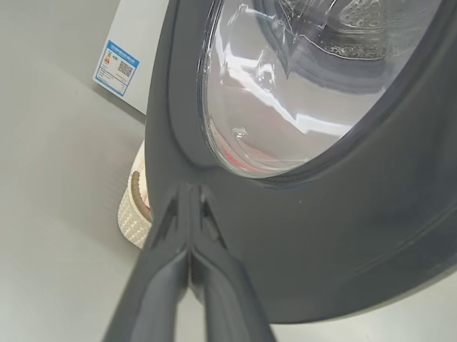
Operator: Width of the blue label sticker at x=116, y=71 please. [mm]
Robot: Probably around 62 millimeters.
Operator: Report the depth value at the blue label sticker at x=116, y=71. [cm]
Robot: Approximately 61.1 centimeters.
